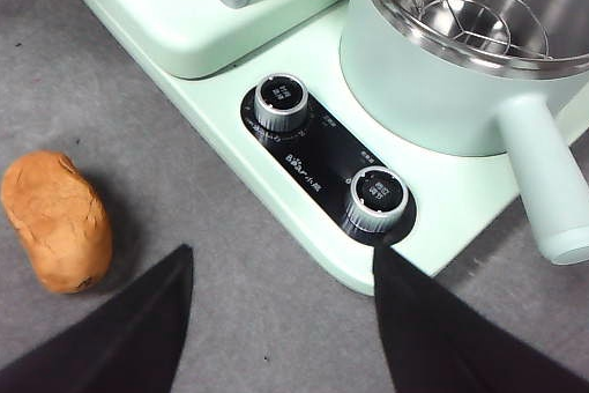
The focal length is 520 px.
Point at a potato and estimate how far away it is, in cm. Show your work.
Location: (57, 220)
Edges: (28, 154), (92, 285)
Span in the image = √((92 − 28)² + (285 − 154)²) = 146 px
Actual span ≈ 9.0 cm
Depth = focal length × actual span ÷ span in the image = 520 × 9.0 ÷ 146 = 32.1 cm
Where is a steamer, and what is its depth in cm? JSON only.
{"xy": [423, 91], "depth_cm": 29.5}
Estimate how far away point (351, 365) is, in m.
0.312
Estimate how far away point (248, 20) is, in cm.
34.4
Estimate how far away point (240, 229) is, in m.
0.354
